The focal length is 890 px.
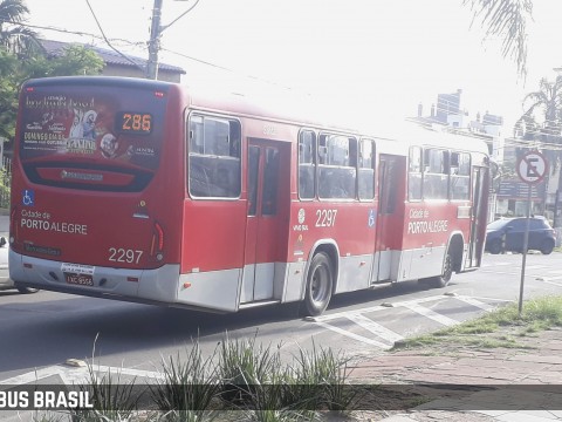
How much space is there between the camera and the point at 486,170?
72.5 feet

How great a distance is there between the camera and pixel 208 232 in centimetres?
1159

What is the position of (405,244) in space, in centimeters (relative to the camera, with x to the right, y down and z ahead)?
(250, 67, 1771)

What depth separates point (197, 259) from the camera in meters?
11.4

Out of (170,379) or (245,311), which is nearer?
(170,379)

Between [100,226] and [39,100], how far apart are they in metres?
2.01

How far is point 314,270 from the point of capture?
47.2 feet

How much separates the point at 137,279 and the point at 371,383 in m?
3.67

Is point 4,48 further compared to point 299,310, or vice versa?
point 4,48

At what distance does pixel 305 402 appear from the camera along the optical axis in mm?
6729

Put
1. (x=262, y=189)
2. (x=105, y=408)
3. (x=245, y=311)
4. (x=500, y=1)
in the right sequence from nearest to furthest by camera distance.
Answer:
(x=105, y=408)
(x=500, y=1)
(x=262, y=189)
(x=245, y=311)

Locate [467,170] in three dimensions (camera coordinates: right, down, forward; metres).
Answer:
(4.39, -0.95, 20.78)

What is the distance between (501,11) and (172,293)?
5.18m

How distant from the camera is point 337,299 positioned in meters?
17.5

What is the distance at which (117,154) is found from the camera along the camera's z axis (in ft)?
36.8

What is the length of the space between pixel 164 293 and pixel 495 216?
193ft

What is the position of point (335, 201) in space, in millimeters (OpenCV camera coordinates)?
(911, -166, 14819)

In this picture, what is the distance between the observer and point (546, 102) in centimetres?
5523

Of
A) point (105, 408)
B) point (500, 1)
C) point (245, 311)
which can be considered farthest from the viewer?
point (245, 311)

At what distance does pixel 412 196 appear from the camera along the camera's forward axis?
708 inches

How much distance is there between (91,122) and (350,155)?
5.38 meters

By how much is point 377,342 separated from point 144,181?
4201 mm
